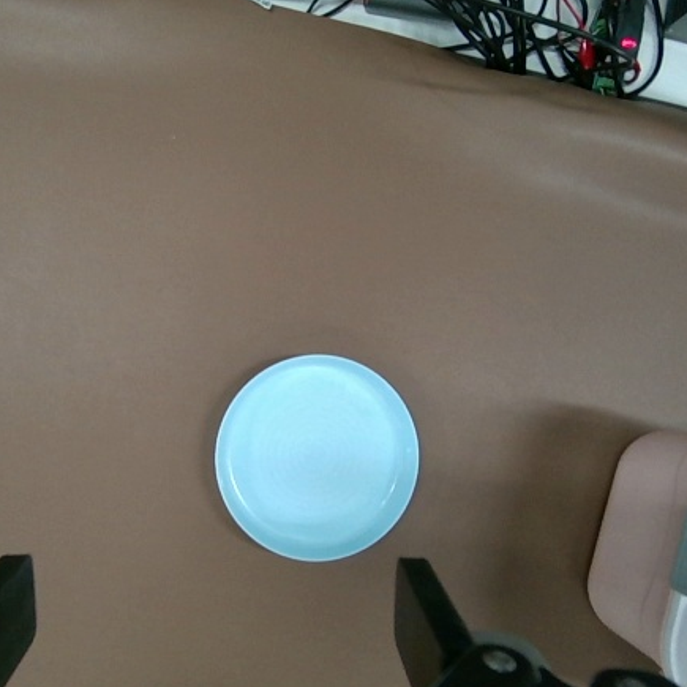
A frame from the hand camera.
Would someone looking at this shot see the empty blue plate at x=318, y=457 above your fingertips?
Yes
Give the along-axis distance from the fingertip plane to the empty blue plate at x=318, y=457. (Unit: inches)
Around 15.7 inches
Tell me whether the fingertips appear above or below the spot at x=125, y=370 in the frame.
Below
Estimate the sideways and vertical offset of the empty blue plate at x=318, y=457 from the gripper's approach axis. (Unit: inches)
Right: 2.7 inches, down: 2.5 inches
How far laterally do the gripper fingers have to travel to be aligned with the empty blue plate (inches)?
Right: 2.7 inches
